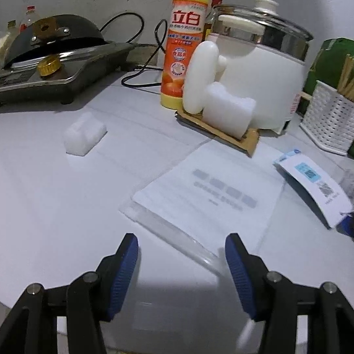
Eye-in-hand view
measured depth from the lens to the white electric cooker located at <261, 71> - 22 centimeters
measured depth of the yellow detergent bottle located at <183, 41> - 24 centimeters
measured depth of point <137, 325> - 10 centimeters
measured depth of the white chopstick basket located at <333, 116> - 27 centimeters
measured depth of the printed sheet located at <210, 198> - 18 centimeters
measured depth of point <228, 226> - 16 centimeters
